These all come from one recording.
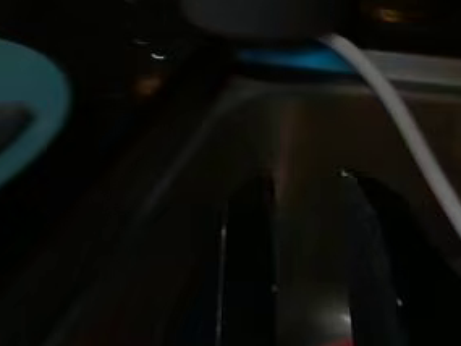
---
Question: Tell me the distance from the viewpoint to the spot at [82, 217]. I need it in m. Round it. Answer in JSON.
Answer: {"estimate_m": 0.25}

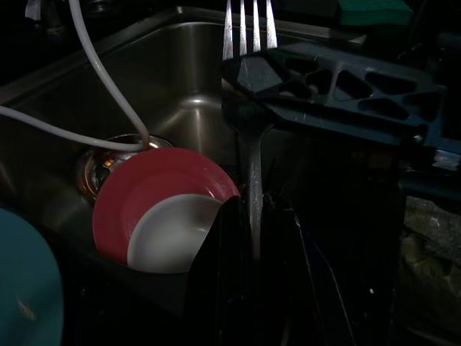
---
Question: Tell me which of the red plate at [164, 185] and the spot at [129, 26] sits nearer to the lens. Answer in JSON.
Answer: {"estimate": "red plate at [164, 185]"}

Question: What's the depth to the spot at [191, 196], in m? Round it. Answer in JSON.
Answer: {"estimate_m": 0.44}

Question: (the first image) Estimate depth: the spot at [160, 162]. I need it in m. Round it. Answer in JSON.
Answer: {"estimate_m": 0.31}

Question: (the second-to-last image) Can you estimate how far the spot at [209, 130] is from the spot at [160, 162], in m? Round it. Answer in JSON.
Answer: {"estimate_m": 0.06}

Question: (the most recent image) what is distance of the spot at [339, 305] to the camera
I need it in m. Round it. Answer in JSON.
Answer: {"estimate_m": 0.06}

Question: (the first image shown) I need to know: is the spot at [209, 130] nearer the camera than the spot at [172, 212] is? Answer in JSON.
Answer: {"estimate": false}

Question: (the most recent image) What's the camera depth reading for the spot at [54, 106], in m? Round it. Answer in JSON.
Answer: {"estimate_m": 0.42}

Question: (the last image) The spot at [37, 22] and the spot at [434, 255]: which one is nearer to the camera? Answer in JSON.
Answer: {"estimate": "spot at [37, 22]"}

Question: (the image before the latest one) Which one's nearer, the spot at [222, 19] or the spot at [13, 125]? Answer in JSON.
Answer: {"estimate": "spot at [13, 125]"}

